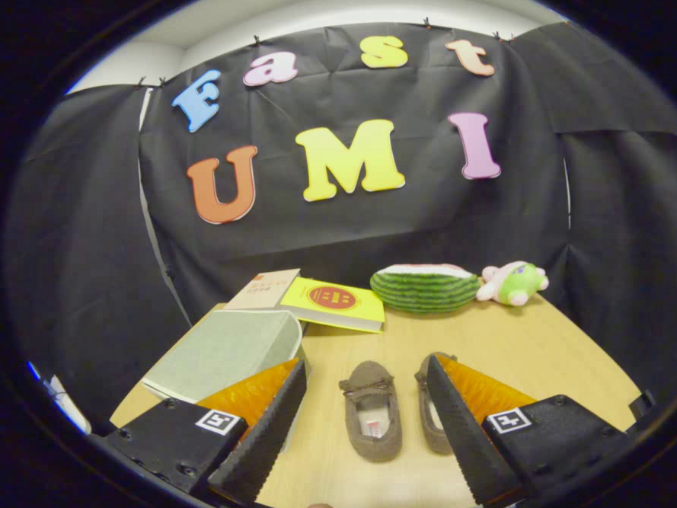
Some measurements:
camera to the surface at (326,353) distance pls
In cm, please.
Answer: 54.3
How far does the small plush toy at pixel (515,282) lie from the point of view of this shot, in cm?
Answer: 49.4
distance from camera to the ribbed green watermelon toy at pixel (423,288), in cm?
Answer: 59.2
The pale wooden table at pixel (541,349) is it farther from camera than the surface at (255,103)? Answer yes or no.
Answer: No.
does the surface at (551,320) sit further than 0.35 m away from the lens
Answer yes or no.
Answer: Yes.
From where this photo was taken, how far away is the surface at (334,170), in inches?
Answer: 33.8
